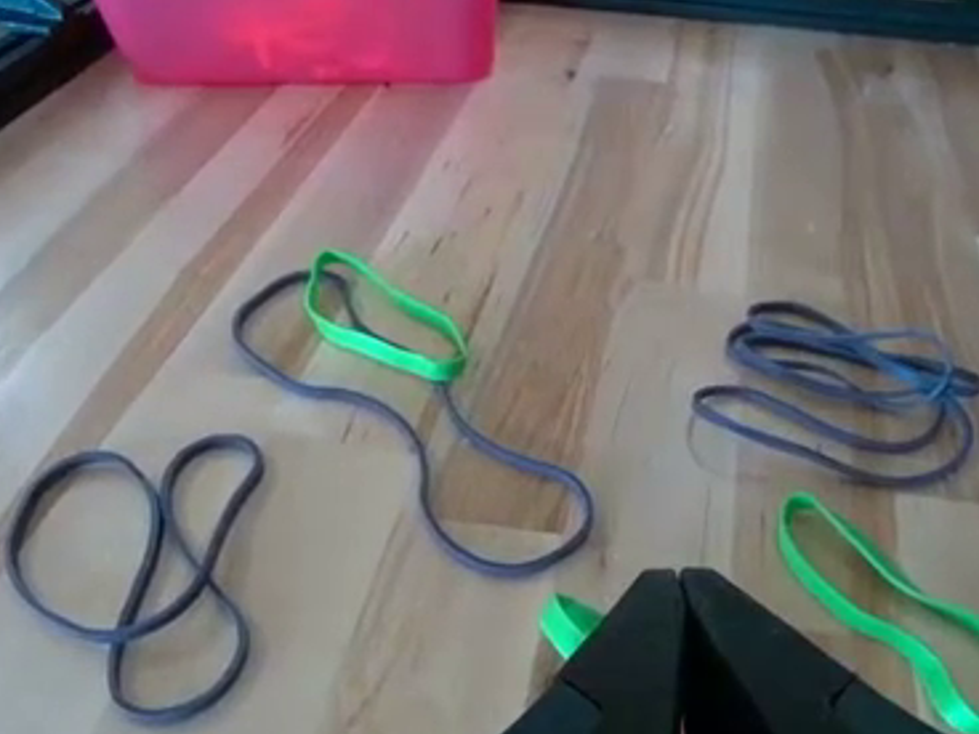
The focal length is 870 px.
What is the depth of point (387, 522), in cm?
22.5
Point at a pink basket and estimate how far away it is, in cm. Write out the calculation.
Position in the image: (208, 30)
Edges: (110, 30), (493, 30)
Size in the image = 493 - 110 = 383 px
Actual size: about 16.7 cm
Depth = focal length * actual size / size in the image = 870 * 16.7 / 383 = 37.9 cm
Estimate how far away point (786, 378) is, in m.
0.272
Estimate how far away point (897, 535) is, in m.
0.229
